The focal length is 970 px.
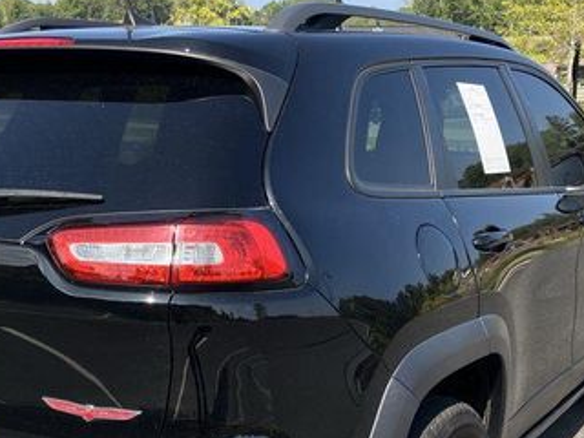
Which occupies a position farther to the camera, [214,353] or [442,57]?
[442,57]

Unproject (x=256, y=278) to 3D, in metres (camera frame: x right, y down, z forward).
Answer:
(-0.08, 0.13, 2.08)

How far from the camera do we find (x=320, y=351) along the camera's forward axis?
2166 mm

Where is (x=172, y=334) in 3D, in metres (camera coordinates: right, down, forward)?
(-0.25, 0.24, 2.03)

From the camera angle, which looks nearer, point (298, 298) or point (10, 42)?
point (298, 298)

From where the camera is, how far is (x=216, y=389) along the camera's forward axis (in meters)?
2.04

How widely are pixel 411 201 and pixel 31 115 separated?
1028 millimetres

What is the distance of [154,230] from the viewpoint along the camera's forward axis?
81.3 inches

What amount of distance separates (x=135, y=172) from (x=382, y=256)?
0.64 m

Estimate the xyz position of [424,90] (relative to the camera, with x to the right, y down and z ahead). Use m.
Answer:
(0.40, -0.39, 3.03)

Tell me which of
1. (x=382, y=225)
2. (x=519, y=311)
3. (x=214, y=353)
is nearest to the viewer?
(x=214, y=353)

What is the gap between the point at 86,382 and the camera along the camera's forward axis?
2105mm

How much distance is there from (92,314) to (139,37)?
2.63 feet

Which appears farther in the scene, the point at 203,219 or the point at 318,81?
the point at 318,81

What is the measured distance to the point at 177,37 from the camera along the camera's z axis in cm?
244

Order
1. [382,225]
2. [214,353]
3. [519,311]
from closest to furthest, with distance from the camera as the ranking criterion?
[214,353] → [382,225] → [519,311]

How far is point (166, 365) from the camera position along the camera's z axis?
6.69 ft

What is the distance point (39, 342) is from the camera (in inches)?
84.6

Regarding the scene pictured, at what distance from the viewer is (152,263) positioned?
2046 millimetres

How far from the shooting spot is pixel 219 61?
2.34 metres

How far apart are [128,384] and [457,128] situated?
5.00ft

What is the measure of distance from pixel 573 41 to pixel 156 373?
31.7 metres

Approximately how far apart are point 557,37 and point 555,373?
98.2 ft
